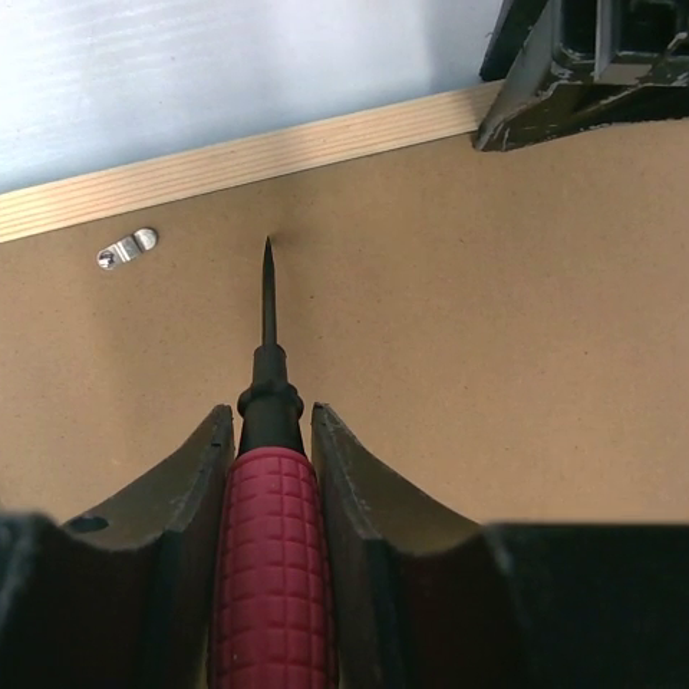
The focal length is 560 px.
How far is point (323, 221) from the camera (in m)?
0.217
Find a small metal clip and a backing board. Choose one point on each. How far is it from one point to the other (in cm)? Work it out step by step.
Small metal clip: at (125, 250), depth ≈ 20.7 cm
Backing board: at (514, 319), depth ≈ 23.8 cm
Gap in the image plane ≈ 15.9 cm
Depth gap = 23.8 - 20.7 = 3.1 cm
Straight-line distance = √(gap in the image plane² + depth gap²) = √(15.9² + 3.1²) = 16.2 cm
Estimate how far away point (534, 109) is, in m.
0.167
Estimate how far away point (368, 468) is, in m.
0.100
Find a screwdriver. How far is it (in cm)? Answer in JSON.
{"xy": [272, 630], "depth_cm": 8.9}
